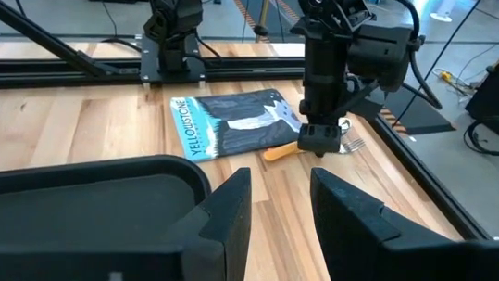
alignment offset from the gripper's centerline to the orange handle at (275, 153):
right 2.0 cm / down 15.2 cm
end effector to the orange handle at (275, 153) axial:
33.7 cm
